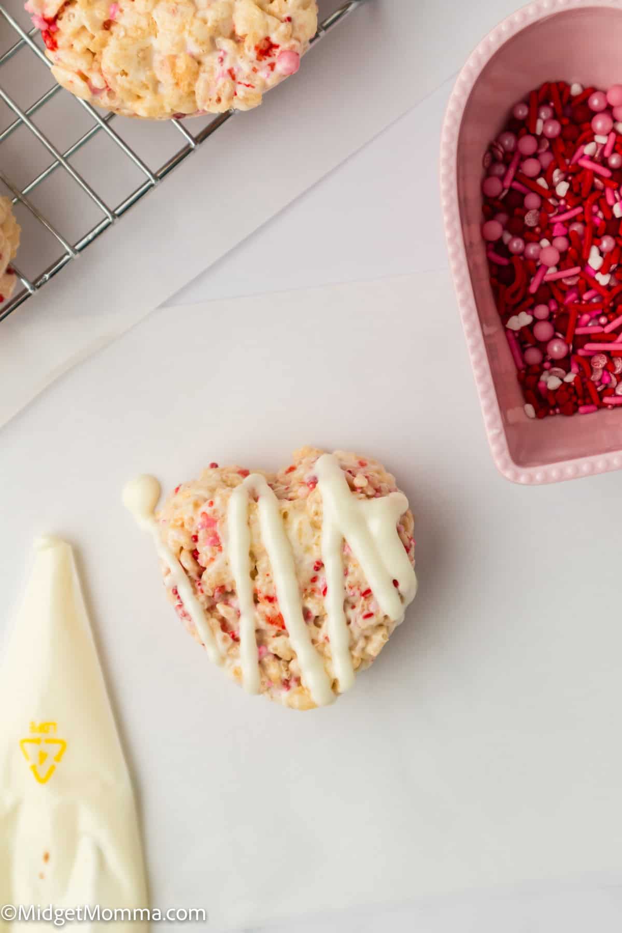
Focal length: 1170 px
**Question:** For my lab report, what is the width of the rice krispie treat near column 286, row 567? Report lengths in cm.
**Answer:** about 7 centimetres

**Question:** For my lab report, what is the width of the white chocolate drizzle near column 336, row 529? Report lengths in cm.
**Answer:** about 8 centimetres

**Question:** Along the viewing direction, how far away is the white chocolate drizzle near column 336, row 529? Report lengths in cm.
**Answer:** about 33 centimetres

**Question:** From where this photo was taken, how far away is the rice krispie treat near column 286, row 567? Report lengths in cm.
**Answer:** about 33 centimetres

